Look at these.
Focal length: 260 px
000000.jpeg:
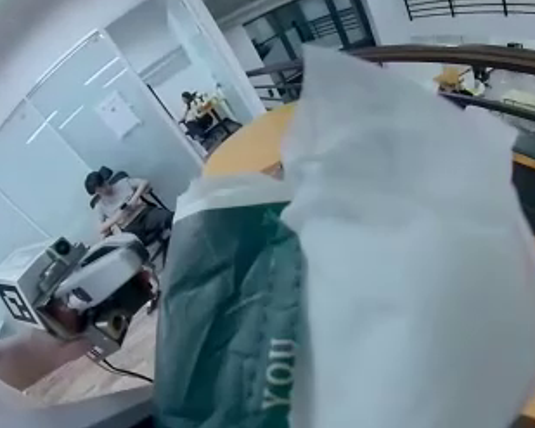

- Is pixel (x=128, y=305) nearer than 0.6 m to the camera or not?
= Yes.
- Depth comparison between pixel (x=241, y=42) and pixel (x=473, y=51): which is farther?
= pixel (x=241, y=42)
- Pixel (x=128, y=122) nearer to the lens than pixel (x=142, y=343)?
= No.
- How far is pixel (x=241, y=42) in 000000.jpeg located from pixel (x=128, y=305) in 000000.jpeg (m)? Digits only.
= 6.66
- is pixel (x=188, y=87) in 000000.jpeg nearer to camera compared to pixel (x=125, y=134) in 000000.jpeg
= No.
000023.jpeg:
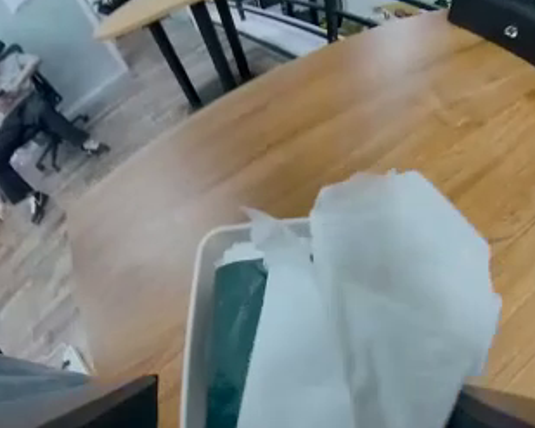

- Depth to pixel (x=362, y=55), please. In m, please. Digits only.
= 0.37
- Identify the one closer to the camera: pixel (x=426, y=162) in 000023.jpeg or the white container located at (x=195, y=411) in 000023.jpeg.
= white container located at (x=195, y=411) in 000023.jpeg
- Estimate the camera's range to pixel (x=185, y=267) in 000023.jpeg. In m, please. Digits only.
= 0.25
